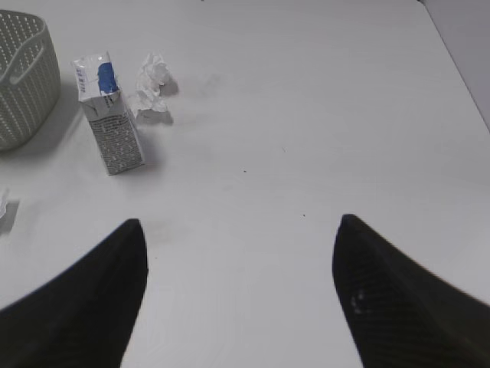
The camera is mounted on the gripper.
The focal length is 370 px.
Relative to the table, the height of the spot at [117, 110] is 81 millimetres.
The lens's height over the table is 311 millimetres.
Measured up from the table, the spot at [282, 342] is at 0 millimetres.
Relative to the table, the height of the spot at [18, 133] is 25 millimetres.
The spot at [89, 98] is 99 millimetres above the table.
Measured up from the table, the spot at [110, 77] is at 100 millimetres.
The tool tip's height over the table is 200 millimetres.
